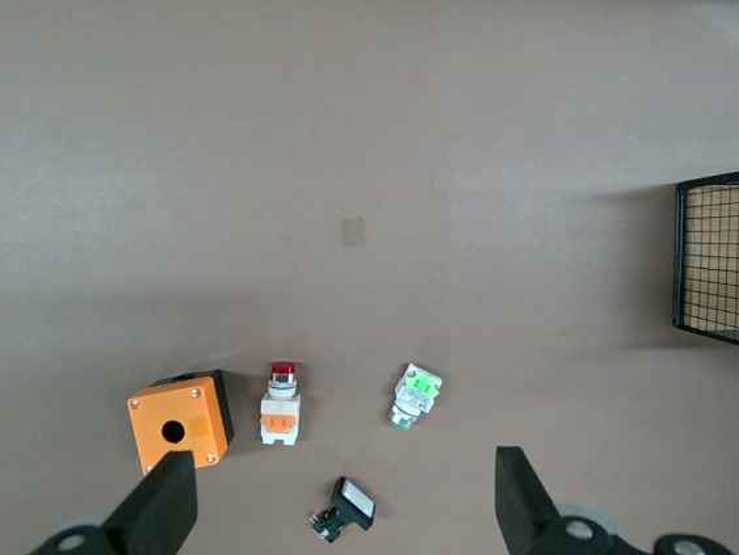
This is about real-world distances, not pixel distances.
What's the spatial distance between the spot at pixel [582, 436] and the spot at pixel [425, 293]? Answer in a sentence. From the spot at pixel [582, 436] to the spot at pixel [425, 293] it is 23.5 centimetres.
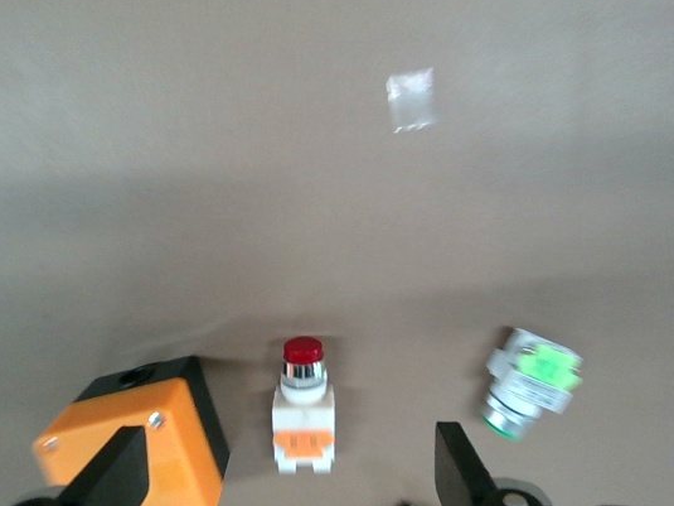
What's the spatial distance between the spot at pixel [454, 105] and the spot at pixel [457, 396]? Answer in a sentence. From the spot at pixel [454, 105] to the spot at pixel [457, 396] it is 18.1 centimetres.
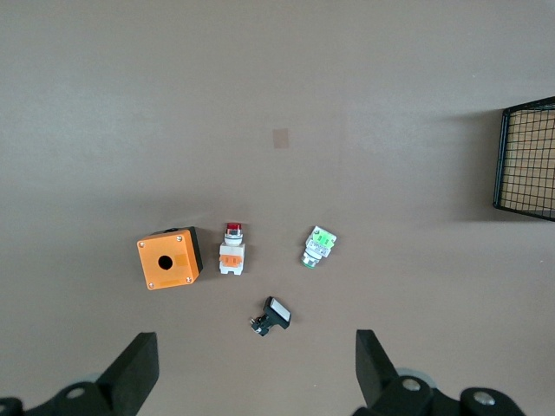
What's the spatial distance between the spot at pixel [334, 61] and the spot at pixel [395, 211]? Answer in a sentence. From the spot at pixel [334, 61] to the spot at pixel [395, 211] it is 25.4 centimetres.
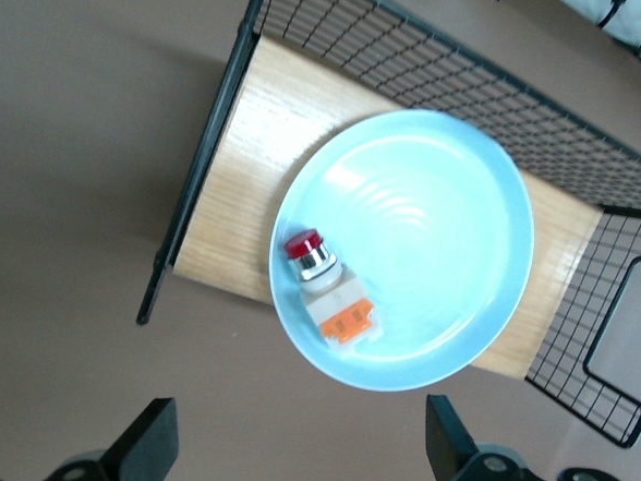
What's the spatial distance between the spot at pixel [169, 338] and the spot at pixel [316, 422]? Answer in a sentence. From the spot at pixel [169, 338] to the spot at pixel [316, 422] it is 19.7 centimetres.
